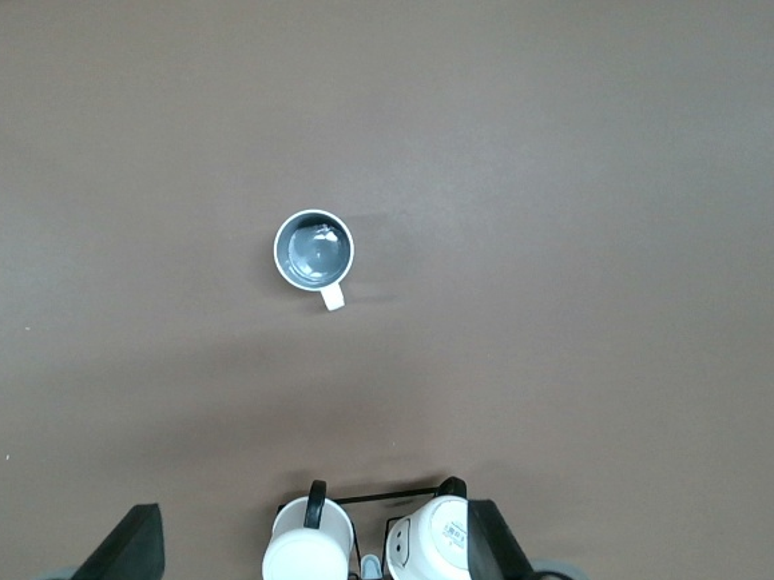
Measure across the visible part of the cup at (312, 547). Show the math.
Actual size ≈ 8.4 cm
Opposite edges: (271, 535), (348, 558)
Size in the image = √((348 − 271)² + (558 − 535)²) = 80 px
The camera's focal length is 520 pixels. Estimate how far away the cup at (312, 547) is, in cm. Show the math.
Distance = focal length × actual size ÷ size in the image = 520 × 8.4 ÷ 80 = 54.6 cm
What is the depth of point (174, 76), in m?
0.596
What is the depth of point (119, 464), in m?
0.664
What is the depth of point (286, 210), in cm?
61.7
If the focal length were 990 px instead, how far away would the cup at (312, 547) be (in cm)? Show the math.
Distance = focal length × actual size ÷ size in the image = 990 × 8.4 ÷ 80 = 104.0 cm
